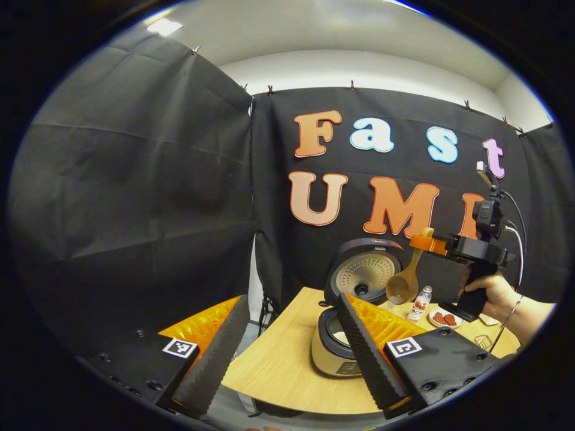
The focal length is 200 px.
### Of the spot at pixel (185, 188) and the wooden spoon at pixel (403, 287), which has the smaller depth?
wooden spoon at pixel (403, 287)

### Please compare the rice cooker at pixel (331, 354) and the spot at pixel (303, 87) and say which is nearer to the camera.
rice cooker at pixel (331, 354)

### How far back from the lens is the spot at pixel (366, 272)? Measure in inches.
18.3

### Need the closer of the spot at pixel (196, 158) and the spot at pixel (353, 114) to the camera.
spot at pixel (196, 158)

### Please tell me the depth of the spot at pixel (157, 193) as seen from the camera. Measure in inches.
20.8

